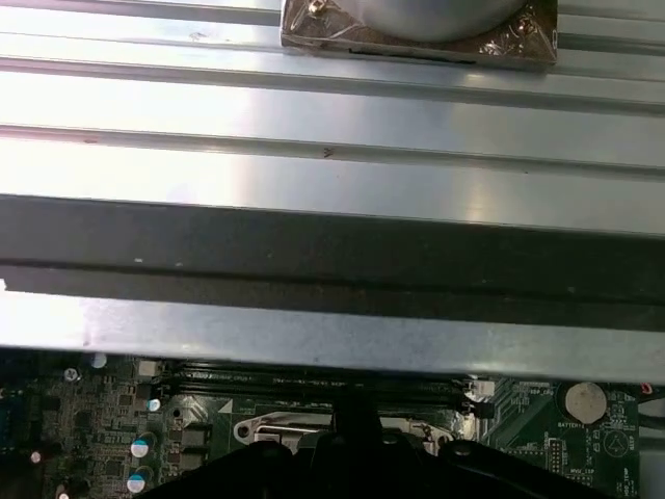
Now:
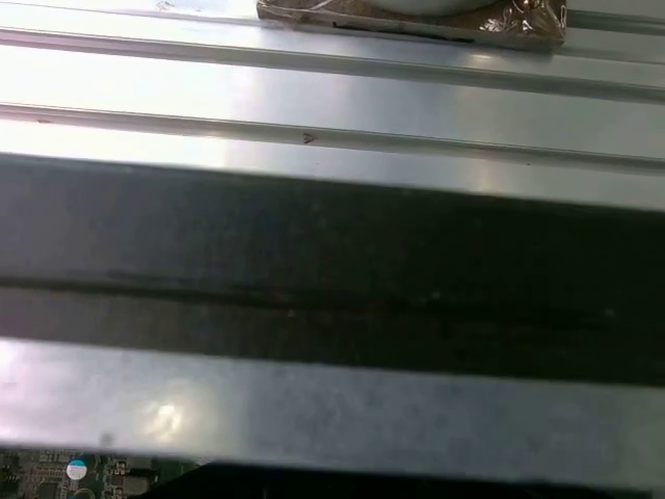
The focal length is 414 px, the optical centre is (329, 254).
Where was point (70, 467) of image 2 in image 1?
[133, 446]
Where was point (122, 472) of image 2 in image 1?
[176, 451]
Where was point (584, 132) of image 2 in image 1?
[576, 143]
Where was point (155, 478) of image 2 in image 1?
[206, 456]
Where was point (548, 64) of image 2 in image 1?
[543, 83]
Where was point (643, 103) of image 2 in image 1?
[629, 116]
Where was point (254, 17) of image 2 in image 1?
[277, 45]
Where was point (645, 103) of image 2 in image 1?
[630, 116]
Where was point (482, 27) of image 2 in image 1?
[482, 51]
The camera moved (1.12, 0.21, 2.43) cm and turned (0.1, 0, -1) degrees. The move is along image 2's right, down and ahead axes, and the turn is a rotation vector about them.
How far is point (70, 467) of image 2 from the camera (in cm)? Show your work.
In image 1: (133, 446)
Lens distortion: small
Without the rotation = (133, 446) rotated by (-0.1, 0, 1) degrees = (130, 443)
Parallax in x = 130 - 70 = 60 px
Pixels from centre = 130 - 329 = -199 px
Depth = (focal length × move right - pixels from centre × move ahead) / parallax = (414 × 1.12 - (-199) × 2.43) / 60 = (463.68 - (-483.57)) / 60 = 947.25 / 60 = 15.8 cm
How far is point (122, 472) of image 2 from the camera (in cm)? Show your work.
In image 1: (176, 451)
Lens distortion: small
Without the rotation = (176, 451) rotated by (-0.1, 0, 1) degrees = (172, 449)
Parallax in x = 172 - 122 = 50 px
Pixels from centre = 172 - 329 = -157 px
Depth = (focal length × move right - pixels from centre × move ahead) / parallax = (414 × 1.12 - (-157) × 2.43) / 50 = (463.68 - (-381.51)) / 50 = 845.19 / 50 = 16.9 cm
